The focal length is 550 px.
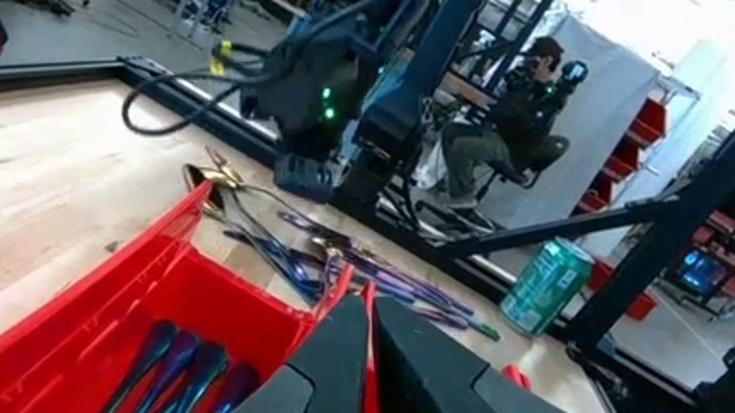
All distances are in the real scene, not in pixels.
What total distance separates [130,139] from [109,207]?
0.172 metres

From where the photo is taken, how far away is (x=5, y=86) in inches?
21.00

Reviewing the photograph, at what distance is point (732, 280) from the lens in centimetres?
516.7

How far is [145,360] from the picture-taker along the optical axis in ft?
1.026

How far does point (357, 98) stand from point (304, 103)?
0.066 m

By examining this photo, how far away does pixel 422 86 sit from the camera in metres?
0.695

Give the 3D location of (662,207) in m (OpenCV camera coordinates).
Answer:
(0.378, 0.002, 0.748)

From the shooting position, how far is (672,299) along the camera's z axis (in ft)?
17.513

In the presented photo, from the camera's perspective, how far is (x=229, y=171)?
2.240 feet

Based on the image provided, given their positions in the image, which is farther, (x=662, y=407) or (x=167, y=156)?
(x=662, y=407)

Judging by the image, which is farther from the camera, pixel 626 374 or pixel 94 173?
pixel 626 374

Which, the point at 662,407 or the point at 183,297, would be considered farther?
the point at 662,407

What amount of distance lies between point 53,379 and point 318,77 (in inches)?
12.12

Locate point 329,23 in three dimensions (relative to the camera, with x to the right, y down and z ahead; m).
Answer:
(-0.032, -0.149, 0.454)

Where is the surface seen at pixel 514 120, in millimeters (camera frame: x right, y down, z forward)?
(715, -424, 2826)

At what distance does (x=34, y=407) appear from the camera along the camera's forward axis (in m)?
0.201

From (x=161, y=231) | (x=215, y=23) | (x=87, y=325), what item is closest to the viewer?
(x=87, y=325)

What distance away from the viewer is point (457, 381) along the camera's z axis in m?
0.071

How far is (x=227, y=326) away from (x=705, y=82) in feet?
16.324

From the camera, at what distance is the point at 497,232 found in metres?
0.786

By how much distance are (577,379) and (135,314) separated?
1.953 feet

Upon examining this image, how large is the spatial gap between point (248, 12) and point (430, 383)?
18.310ft

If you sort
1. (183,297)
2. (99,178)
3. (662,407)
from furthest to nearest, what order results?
(662,407) > (99,178) > (183,297)
